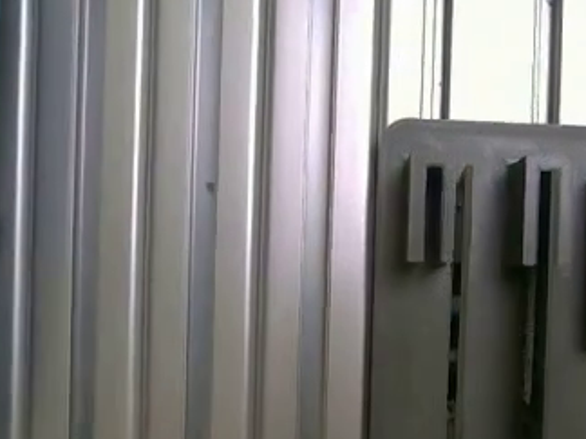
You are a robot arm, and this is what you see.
The distance of the surface at (349, 179) from the surface at (118, 309) is about 92 millimeters.
In this image, the depth of the surface at (349, 179) is roughly 252 millimeters.
The picture puts the surface at (398, 232) at a depth of 245 millimeters.
